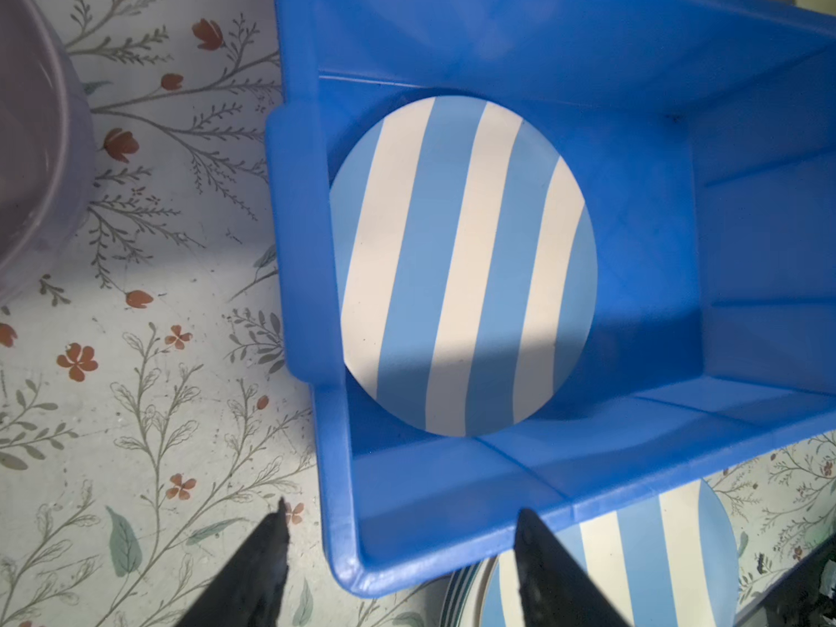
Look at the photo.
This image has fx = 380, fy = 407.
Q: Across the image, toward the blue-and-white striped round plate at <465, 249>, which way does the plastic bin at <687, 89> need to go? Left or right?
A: Left.
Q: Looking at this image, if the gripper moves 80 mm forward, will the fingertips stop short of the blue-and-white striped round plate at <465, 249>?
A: Yes.
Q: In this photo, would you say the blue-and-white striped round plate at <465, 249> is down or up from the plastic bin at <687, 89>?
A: Down.
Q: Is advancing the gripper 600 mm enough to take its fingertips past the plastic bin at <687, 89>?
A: Yes.
